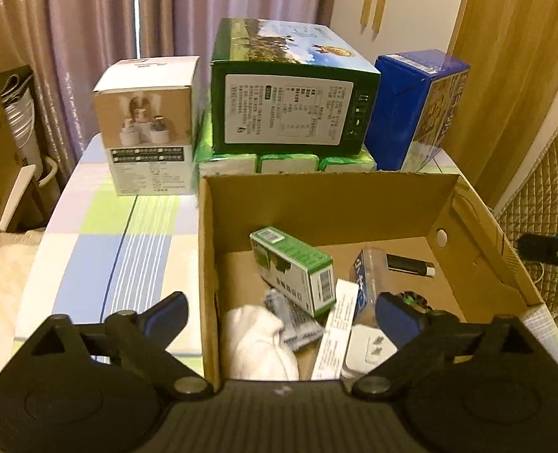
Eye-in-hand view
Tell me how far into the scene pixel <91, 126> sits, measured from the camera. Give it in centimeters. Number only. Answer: 128.9
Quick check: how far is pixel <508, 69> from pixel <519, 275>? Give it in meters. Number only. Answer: 0.617
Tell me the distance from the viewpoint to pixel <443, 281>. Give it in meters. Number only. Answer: 0.408
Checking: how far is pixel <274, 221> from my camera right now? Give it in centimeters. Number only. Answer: 37.3
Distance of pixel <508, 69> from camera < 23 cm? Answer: No.
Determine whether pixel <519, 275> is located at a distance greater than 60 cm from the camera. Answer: No.
